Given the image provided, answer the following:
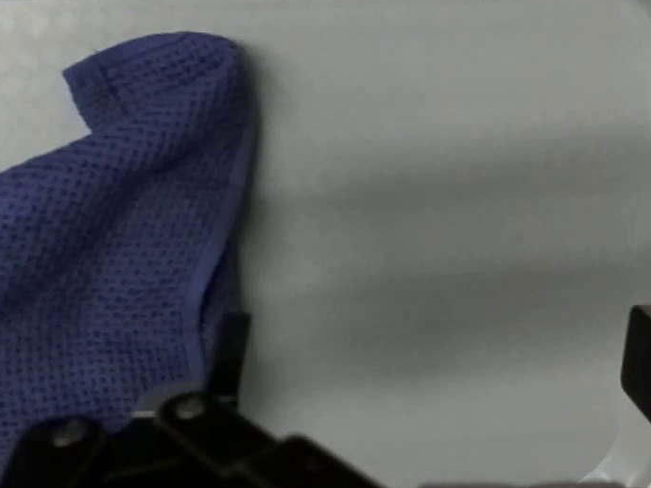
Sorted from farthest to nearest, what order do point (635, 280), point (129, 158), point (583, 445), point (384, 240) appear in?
1. point (583, 445)
2. point (635, 280)
3. point (384, 240)
4. point (129, 158)

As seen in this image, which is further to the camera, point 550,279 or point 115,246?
point 550,279

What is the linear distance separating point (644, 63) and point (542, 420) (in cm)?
18.6

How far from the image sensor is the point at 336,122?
0.309 meters

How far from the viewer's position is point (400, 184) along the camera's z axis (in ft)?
1.056

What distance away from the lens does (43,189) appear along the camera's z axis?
251 mm

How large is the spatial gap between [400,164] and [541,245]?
0.084 meters

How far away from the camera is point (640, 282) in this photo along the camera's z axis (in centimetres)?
35.2

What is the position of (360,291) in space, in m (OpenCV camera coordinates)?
(0.017, 0.023, 0.334)

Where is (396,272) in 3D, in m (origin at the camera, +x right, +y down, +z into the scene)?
(0.034, 0.014, 0.334)

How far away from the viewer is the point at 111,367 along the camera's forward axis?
0.919 feet

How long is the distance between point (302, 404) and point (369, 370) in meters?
0.038

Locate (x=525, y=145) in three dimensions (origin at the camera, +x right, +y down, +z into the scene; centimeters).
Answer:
(9.3, -4.6, 32.5)

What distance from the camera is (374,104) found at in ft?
1.015

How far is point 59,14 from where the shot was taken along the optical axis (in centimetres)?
28.0

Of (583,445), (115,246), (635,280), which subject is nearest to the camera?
(115,246)

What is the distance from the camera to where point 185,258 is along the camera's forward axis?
0.927 ft

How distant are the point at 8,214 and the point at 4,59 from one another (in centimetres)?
7.4

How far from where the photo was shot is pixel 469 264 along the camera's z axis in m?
0.338

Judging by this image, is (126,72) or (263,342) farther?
(263,342)

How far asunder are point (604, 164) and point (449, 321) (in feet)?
0.346

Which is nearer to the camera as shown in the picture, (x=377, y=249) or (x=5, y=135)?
(x=5, y=135)

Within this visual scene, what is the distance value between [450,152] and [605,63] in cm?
8.1
